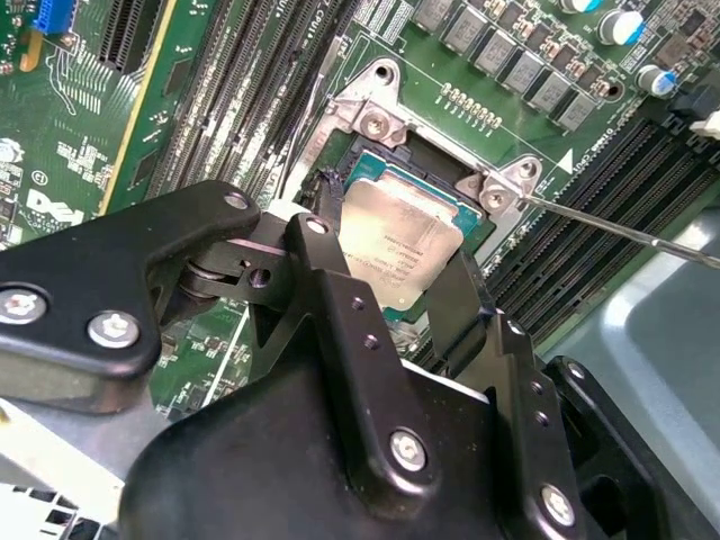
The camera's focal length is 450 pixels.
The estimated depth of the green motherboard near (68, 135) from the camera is 0.14 m.
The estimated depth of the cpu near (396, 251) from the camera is 0.15 m.
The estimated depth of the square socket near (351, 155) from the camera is 0.14 m.
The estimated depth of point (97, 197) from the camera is 0.15 m.
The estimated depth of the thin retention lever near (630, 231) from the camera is 0.11 m.
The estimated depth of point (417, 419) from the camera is 0.07 m.
